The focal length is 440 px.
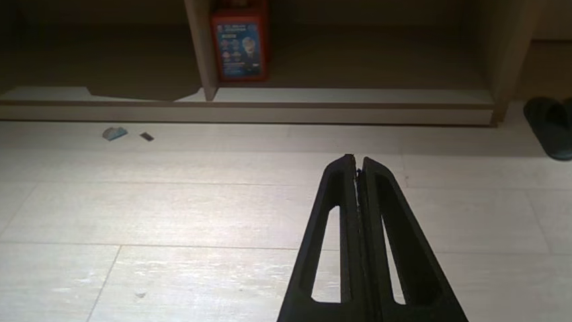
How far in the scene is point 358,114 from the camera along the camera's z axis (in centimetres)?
121.4

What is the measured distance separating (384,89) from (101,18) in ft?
3.481

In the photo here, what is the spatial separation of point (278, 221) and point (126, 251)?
1.084 ft

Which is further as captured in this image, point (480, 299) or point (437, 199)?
point (437, 199)

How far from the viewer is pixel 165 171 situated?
3.726ft

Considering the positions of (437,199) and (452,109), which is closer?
(437,199)

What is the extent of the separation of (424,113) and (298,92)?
14.01 inches

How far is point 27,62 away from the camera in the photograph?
4.777 ft

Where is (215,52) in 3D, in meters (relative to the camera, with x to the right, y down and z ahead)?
(-0.191, -0.301, 1.252)

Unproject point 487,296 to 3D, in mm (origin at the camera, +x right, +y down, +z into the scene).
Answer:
(392, 261, 805)

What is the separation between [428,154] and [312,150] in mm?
304

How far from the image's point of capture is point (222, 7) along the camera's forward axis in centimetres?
124.4

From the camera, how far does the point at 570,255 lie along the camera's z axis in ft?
2.823

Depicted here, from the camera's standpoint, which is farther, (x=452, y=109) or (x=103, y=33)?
(x=103, y=33)

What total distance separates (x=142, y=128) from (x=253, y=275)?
621 mm

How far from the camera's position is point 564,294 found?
79.3 cm

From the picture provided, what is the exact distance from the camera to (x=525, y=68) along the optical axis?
140.4 cm

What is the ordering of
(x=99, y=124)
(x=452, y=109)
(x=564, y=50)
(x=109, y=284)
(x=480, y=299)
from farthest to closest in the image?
(x=564, y=50)
(x=99, y=124)
(x=452, y=109)
(x=109, y=284)
(x=480, y=299)

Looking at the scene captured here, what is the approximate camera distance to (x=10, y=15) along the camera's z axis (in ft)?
5.294

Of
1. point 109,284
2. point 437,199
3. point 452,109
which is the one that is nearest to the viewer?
point 109,284

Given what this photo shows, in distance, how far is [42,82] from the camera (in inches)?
53.66

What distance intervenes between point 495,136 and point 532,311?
1.778 feet

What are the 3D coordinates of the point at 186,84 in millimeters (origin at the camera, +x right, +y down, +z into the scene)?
(-283, -220, 1304)
